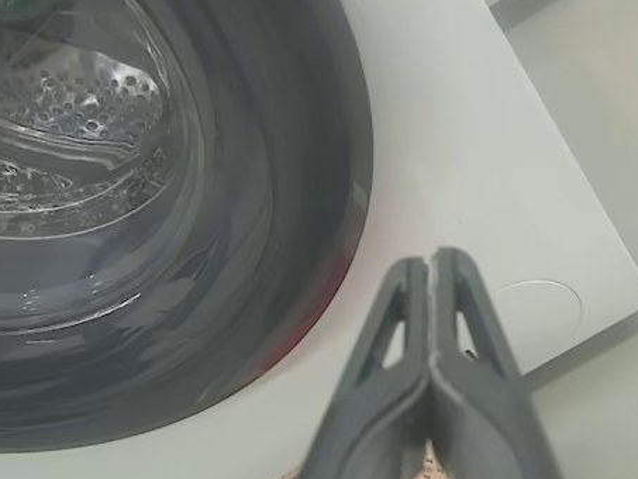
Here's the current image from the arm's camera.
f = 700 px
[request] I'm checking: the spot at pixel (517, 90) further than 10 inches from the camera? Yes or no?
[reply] Yes.
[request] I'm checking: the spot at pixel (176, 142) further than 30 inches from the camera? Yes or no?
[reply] No.
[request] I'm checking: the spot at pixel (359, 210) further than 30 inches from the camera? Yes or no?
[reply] No.
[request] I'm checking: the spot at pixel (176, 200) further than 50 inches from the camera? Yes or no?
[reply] No.
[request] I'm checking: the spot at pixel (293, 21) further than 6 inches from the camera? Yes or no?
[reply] Yes.
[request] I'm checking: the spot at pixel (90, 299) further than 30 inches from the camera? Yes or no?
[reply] No.
